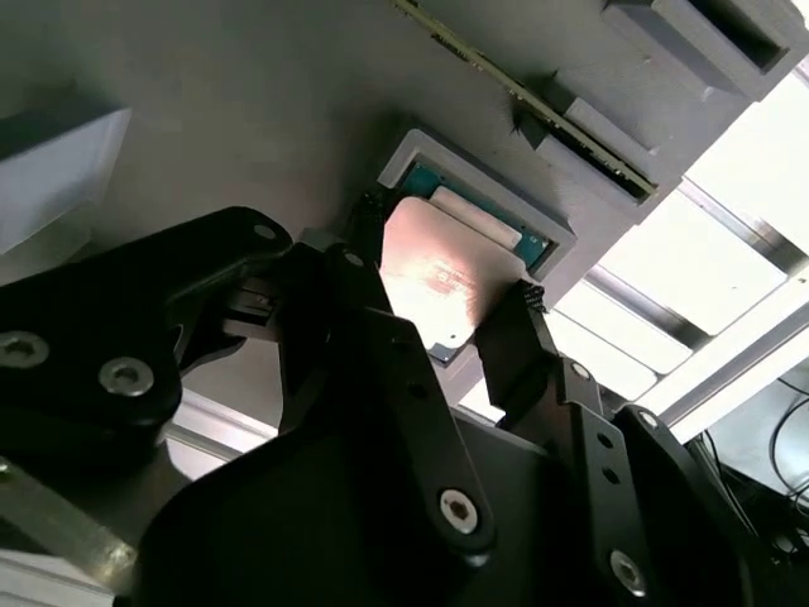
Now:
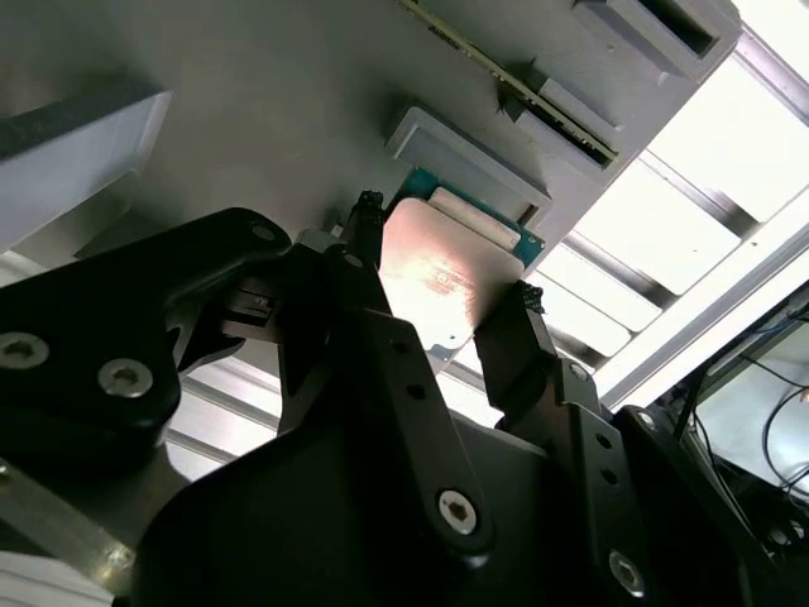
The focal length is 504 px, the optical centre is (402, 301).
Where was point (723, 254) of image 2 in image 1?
[766, 292]
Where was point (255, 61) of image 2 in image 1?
[227, 73]
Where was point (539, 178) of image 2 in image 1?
[558, 208]
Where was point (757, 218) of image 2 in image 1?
[804, 250]
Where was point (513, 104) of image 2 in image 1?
[532, 126]
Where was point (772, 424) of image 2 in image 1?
[780, 433]
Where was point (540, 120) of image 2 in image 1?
[565, 146]
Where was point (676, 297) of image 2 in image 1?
[710, 338]
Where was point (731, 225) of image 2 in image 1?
[775, 259]
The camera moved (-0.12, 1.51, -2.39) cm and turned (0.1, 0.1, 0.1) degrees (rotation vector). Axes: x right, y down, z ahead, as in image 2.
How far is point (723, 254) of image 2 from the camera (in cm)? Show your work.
Same point in image 1: (766, 292)
Lens distortion: small
Corrected for the turn = (766, 292) rotated by (-0.1, -0.1, -0.1) degrees = (765, 292)
Shift in x = 765 − 723 = 42 px
Pixels from centre = 765 − 402 = 363 px
Depth = (focal length × move right − pixels from centre × move ahead) ÷ shift = (504 × (-0.12) − 363 × (-2.39)) ÷ 42 = (-60.48 − (-867.57)) ÷ 42 = 807.09 ÷ 42 = 19.2 cm
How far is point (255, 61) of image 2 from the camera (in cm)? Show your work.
Same point in image 1: (227, 73)
Lens distortion: small
Corrected for the turn = (227, 73) rotated by (-0.1, -0.1, -0.1) degrees = (226, 74)
Shift in x = 226 − 255 = -29 px
Pixels from centre = 226 − 402 = -176 px
Depth = (focal length × move right − pixels from centre × move ahead) ÷ shift = (504 × (-0.12) − (-176) × (-2.39)) ÷ (-29) = (-60.48 − 420.64) ÷ (-29) = -481.12 ÷ (-29) = 16.6 cm
